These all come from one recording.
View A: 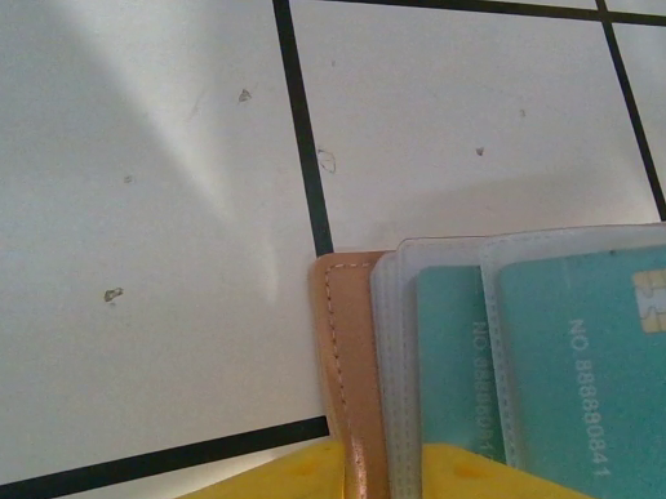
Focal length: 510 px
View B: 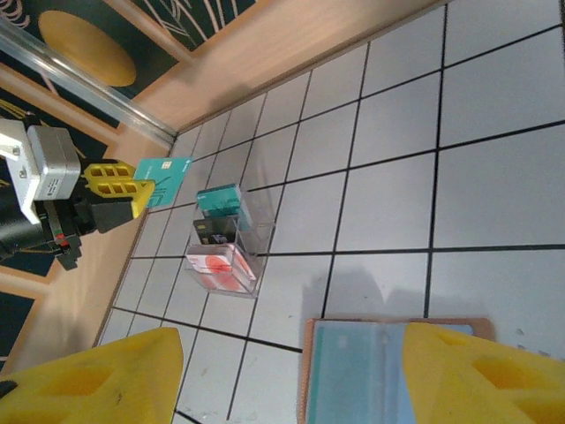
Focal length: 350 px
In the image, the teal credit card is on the left.
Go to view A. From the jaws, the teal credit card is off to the right as seen in the photo.
